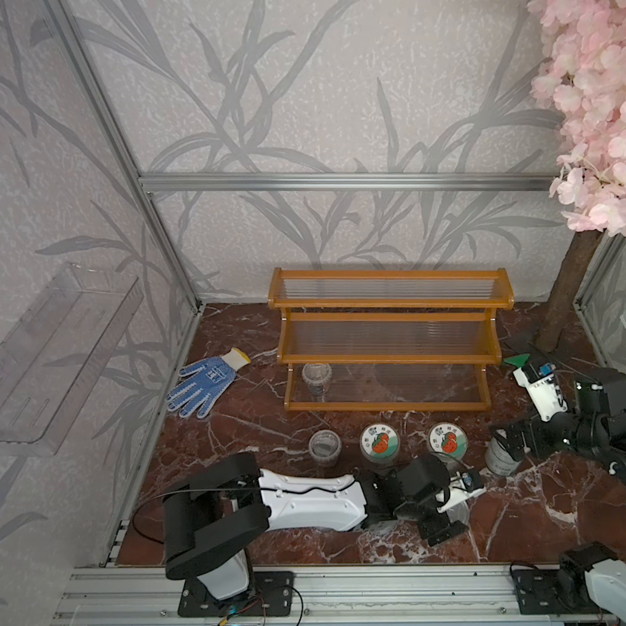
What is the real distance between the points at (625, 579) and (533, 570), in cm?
18.5
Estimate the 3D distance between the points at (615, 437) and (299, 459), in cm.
63.5
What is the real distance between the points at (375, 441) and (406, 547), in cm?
21.1
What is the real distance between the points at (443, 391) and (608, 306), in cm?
56.1
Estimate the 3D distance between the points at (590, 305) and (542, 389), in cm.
74.7
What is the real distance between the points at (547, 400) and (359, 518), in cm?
33.4
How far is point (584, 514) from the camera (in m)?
0.847
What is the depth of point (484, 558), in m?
0.793
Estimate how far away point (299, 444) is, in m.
0.945
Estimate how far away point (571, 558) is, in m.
0.664
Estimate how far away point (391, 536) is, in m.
0.819
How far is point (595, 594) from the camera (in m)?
0.623
